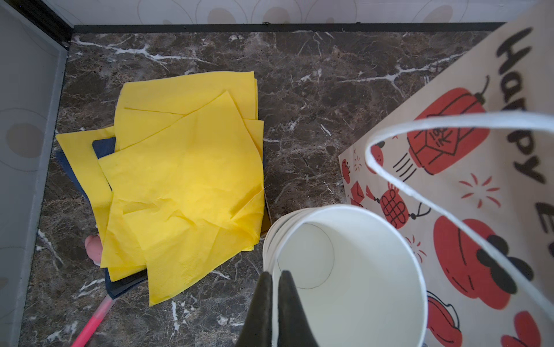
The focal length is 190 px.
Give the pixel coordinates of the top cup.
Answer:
(359, 270)

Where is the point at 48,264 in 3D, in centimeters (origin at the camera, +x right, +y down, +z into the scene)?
(-35.2, 13.2, 30.2)

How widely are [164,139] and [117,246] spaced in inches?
5.60

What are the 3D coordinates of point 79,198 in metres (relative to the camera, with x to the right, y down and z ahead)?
(-0.322, 0.039, 0.319)

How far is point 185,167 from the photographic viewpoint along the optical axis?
10.71 inches

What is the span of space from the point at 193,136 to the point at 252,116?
0.284ft

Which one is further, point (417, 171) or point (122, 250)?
point (122, 250)

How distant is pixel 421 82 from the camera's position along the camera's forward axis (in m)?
0.366

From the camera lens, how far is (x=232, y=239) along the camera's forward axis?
0.256 m

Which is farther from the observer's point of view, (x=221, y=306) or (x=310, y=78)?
(x=310, y=78)

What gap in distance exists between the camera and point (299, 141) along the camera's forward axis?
13.45 inches

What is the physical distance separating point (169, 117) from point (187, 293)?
0.811 ft

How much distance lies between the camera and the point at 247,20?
397 mm

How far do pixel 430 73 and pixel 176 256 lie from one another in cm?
52.0

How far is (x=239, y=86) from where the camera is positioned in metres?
0.279

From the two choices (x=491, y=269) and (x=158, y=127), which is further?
(x=158, y=127)

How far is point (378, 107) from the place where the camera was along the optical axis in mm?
355

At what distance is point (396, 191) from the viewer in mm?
195
